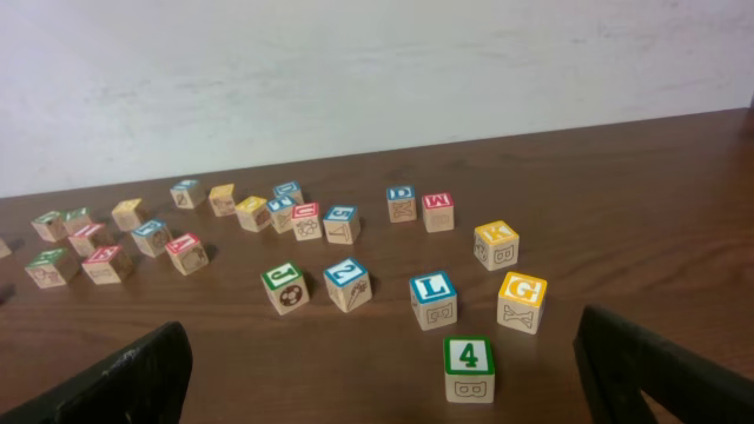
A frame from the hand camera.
(1) Gripper needs to go left or right to reach the block at (x=524, y=289)?
Solution: Right
(2) How far ahead of the fingertips, in the direction they point, is the block at (x=524, y=289)? Use millimetres.
Solution: About 166 mm
